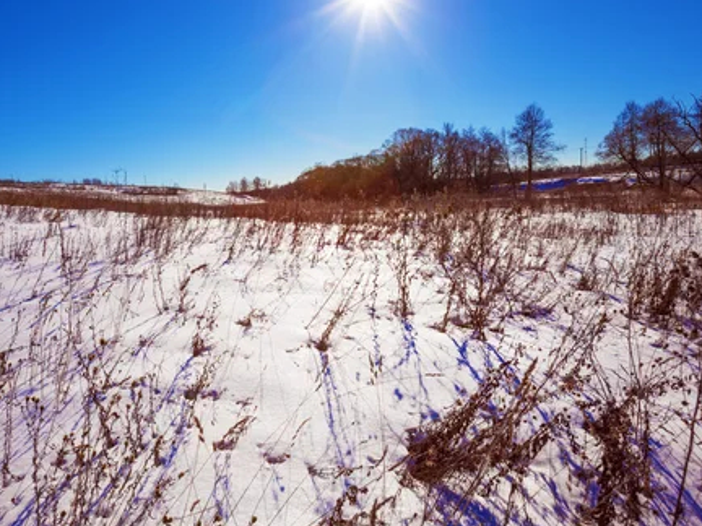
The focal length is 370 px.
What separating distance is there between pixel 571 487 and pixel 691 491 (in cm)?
50

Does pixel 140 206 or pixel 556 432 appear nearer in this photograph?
pixel 556 432

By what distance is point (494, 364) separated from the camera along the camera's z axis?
2.81 meters

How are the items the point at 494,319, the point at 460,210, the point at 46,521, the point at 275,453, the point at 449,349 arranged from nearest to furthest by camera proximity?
the point at 46,521 < the point at 275,453 < the point at 449,349 < the point at 494,319 < the point at 460,210

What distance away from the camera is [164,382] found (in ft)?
7.27

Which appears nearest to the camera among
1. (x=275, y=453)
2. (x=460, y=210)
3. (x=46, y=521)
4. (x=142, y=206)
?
(x=46, y=521)

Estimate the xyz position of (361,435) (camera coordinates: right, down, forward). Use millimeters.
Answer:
(36, 906, 1959)

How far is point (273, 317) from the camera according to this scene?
135 inches

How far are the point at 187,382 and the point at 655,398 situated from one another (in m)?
2.83

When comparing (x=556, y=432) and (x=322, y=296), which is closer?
(x=556, y=432)

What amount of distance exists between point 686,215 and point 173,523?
37.4 ft

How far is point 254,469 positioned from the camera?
167 centimetres

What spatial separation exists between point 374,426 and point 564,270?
4.34 meters

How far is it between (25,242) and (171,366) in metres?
5.08

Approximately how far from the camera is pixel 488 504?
1628 millimetres

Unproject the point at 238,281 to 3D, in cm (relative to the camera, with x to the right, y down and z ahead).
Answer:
(-143, 24, 441)

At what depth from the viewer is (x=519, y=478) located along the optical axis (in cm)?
166

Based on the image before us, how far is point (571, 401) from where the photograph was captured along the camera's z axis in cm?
240

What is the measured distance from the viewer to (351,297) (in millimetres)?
3656

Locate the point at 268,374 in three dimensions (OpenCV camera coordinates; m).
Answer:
(-0.58, 0.76, 2.44)

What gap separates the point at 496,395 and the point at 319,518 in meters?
1.38

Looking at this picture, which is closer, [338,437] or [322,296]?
[338,437]

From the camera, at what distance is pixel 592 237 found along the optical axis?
24.7ft
